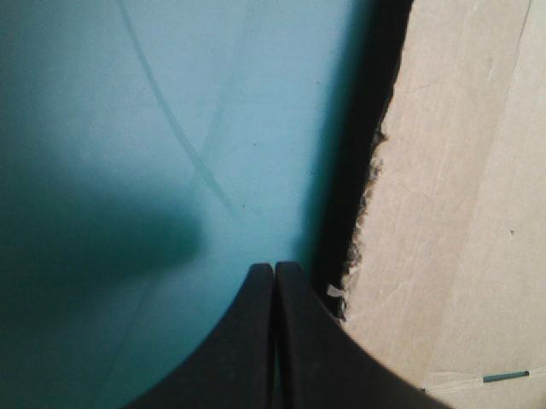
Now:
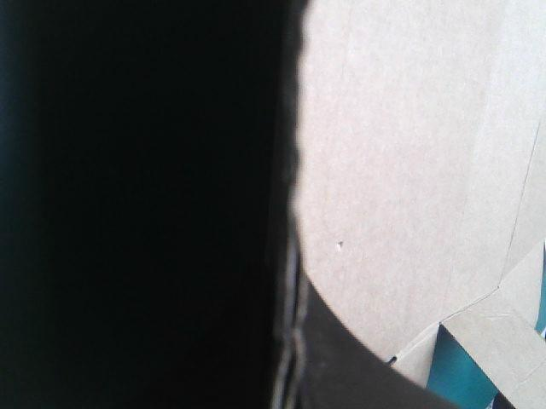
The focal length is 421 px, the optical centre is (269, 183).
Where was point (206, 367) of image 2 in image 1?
on the gripper
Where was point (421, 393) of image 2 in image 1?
on the gripper
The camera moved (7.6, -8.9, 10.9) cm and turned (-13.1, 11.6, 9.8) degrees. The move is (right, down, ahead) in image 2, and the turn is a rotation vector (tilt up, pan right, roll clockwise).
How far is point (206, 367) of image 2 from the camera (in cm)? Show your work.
In image 1: it moves with the camera, so can't triangulate
Estimated depth ≈ 7.0 cm
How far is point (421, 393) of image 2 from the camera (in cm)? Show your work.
In image 1: it moves with the camera, so can't triangulate
Estimated depth ≈ 6.1 cm
